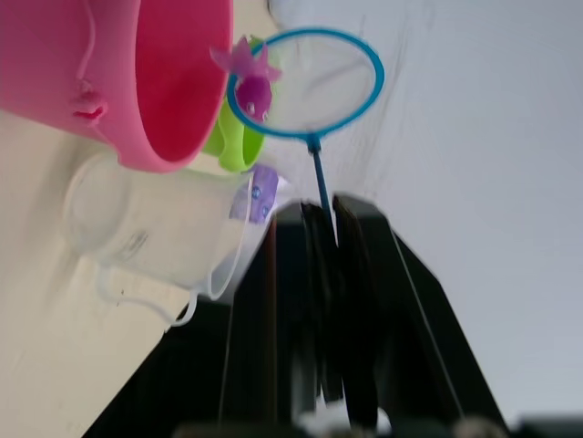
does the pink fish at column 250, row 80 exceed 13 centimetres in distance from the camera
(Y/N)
Y
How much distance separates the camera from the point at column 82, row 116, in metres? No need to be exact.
It's about 0.13 metres away.
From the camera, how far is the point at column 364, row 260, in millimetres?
About 66 millimetres from the camera.
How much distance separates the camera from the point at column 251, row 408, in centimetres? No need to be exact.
It's 6 centimetres away.
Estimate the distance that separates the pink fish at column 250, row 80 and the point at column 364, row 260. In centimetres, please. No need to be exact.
About 13 centimetres, straight-line.
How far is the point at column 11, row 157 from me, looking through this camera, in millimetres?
194 millimetres, roughly.
